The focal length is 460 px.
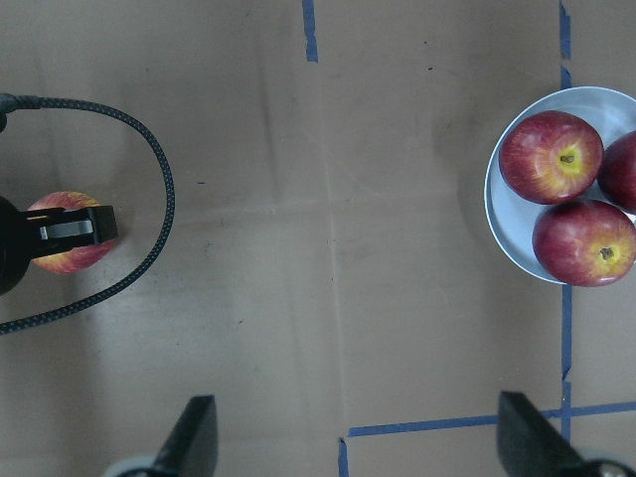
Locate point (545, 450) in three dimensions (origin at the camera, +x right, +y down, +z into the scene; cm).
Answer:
(5.6, 5.2, 11.4)

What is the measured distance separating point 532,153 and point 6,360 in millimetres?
527

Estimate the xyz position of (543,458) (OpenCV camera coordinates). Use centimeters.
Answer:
(5.6, 5.5, 11.5)

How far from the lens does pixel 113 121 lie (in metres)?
0.426

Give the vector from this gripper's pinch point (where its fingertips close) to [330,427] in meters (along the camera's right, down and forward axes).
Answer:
(-0.001, 0.136, 0.315)

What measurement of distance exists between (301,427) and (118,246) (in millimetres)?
258

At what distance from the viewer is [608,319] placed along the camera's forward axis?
464 mm

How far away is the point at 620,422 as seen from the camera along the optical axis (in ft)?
1.576

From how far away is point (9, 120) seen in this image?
42.3 cm

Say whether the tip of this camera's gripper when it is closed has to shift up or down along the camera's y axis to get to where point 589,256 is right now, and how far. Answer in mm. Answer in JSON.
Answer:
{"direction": "up", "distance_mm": 44}

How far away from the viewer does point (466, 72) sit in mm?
425

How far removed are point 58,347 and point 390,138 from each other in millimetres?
384

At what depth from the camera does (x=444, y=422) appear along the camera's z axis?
47.7 centimetres

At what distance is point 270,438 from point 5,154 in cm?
37.8

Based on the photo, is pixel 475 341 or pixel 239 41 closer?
pixel 239 41

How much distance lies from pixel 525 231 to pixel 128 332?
1.308ft

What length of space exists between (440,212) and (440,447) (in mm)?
247

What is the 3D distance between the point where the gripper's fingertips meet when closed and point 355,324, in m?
0.301

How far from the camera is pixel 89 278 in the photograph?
0.448 m

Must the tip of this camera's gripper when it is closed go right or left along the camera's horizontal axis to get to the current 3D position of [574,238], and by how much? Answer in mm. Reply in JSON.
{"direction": "right", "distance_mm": 203}

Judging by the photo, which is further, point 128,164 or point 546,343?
point 546,343

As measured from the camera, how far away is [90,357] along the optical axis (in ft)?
1.506

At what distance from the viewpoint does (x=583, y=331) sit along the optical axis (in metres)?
0.465

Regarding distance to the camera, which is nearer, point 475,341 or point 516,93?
point 516,93

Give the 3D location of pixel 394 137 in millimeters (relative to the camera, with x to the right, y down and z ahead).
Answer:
(70, -96, 433)
